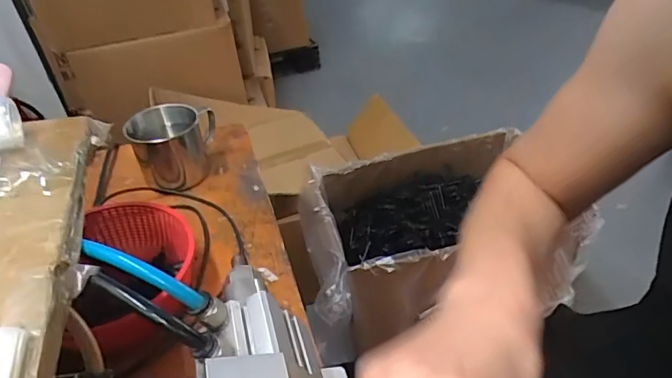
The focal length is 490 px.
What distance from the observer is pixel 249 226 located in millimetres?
463

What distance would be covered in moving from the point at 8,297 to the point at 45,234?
42 mm

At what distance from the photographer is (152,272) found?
0.814 feet

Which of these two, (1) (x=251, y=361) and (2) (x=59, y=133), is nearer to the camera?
(1) (x=251, y=361)

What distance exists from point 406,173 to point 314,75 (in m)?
1.77

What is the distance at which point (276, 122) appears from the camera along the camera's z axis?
1.51 metres

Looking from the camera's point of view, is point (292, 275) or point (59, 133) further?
point (292, 275)

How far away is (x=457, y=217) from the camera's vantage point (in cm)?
89.2

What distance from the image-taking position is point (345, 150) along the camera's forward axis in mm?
1380

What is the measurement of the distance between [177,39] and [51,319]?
112.8 centimetres

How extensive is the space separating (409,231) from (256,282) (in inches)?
25.10

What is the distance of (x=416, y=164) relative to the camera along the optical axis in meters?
1.08

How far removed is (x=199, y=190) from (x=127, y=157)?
0.321 ft

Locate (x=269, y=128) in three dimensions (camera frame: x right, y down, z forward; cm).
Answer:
(-20.8, -19.0, 151.6)

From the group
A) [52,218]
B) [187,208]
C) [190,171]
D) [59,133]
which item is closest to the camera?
[52,218]

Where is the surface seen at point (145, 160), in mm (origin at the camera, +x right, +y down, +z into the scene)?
(-206, -30, 524)

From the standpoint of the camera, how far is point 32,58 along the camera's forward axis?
1664 mm

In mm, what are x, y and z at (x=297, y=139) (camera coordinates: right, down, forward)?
(-122, -159, 1555)

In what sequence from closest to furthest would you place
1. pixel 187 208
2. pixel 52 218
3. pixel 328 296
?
1. pixel 52 218
2. pixel 187 208
3. pixel 328 296

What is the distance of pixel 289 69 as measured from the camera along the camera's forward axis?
250.9cm

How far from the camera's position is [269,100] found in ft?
6.27

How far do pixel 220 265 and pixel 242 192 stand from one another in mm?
103

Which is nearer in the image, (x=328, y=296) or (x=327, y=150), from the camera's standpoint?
(x=328, y=296)
